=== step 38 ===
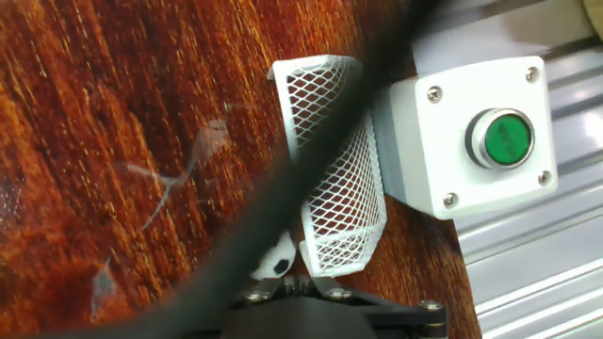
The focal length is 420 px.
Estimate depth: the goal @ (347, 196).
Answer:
8.5 in
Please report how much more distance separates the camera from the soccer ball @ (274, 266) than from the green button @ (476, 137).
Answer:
2.9 in
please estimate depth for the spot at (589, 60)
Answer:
11.7 in
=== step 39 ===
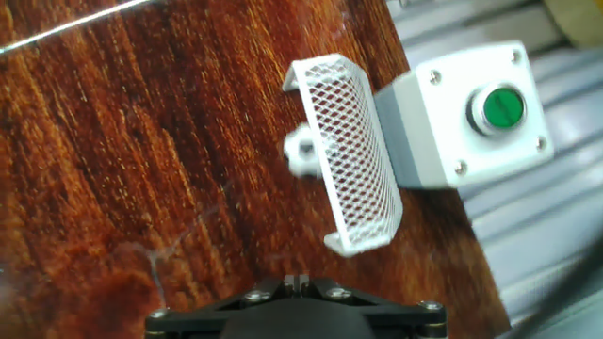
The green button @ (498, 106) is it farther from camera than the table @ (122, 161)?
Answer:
No
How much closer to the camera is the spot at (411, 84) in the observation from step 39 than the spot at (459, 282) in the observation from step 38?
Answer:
2.3 in
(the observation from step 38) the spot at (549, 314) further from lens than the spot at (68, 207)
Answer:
Yes
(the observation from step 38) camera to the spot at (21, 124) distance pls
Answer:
9.6 in
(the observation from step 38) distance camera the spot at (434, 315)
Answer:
4.6 in
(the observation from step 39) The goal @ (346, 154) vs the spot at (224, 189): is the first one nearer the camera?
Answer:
Yes
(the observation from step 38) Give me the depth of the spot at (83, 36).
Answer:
9.5 in
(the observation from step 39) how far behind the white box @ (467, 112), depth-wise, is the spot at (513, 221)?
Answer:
3.5 in
